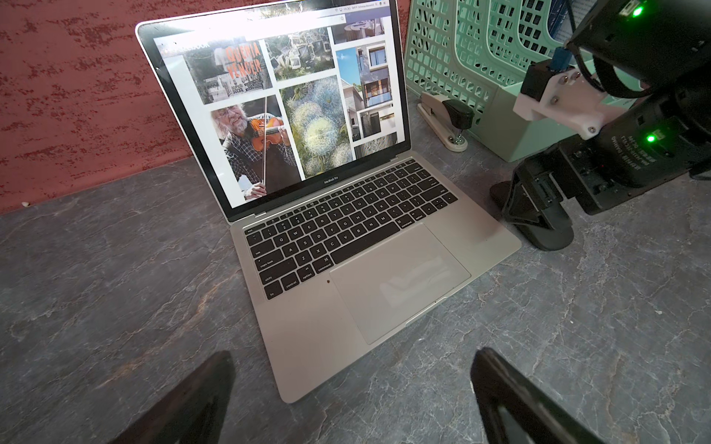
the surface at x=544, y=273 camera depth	289 mm
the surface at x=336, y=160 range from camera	371 mm
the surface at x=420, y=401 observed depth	216 mm
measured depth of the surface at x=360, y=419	209 mm
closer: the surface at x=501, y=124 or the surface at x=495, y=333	The surface at x=495, y=333
